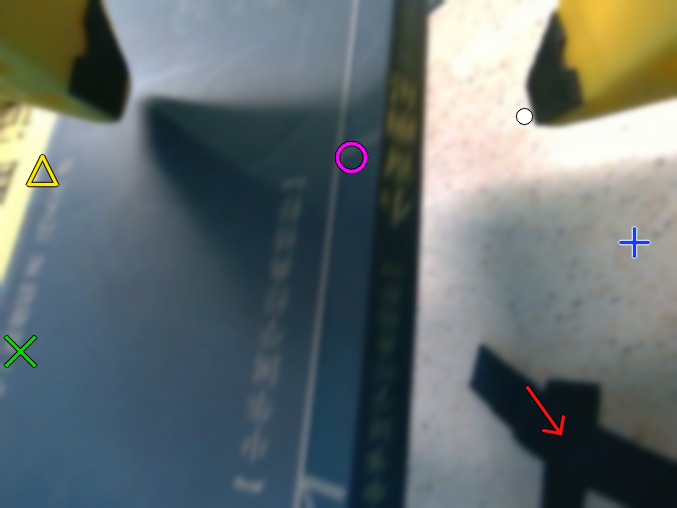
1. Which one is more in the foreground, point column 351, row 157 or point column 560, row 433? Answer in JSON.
{"estimate": "point column 351, row 157"}
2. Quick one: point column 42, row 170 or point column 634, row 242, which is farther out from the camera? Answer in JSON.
{"estimate": "point column 634, row 242"}
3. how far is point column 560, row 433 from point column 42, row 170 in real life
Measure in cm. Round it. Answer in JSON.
{"estimate_cm": 19}
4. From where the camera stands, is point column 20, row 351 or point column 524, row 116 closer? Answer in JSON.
{"estimate": "point column 20, row 351"}
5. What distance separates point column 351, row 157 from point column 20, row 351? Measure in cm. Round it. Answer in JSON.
{"estimate_cm": 8}
